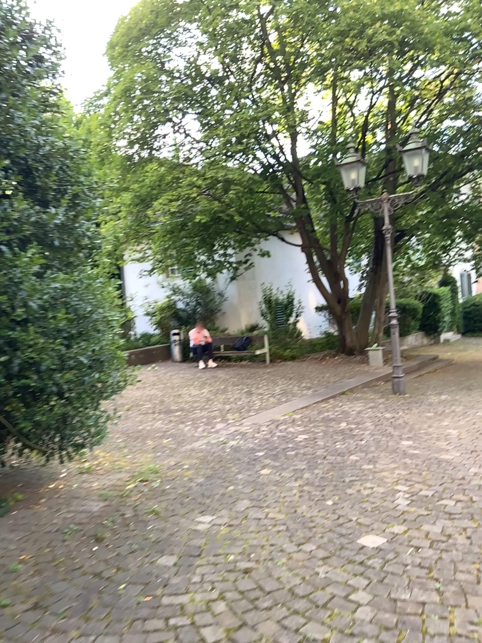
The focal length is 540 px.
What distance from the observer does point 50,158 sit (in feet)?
11.1

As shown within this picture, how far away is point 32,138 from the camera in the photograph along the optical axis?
3264mm

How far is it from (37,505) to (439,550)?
265cm

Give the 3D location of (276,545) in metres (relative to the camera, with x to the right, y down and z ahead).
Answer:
(0.20, 1.27, 2.97)

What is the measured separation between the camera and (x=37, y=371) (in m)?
3.46

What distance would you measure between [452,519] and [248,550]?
1.23 meters

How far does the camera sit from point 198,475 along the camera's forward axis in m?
4.43

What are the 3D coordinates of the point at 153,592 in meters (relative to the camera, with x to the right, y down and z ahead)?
(-0.41, 1.30, 2.52)

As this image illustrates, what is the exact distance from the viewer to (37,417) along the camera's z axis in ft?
11.1

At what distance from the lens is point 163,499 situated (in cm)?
382

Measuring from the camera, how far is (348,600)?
7.75ft

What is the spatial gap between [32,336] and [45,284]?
32 centimetres

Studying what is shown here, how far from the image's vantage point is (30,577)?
8.98 feet

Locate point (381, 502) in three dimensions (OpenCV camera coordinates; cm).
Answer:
(93, 123, 352)

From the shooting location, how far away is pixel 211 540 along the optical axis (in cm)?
309

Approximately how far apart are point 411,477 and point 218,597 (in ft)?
6.84
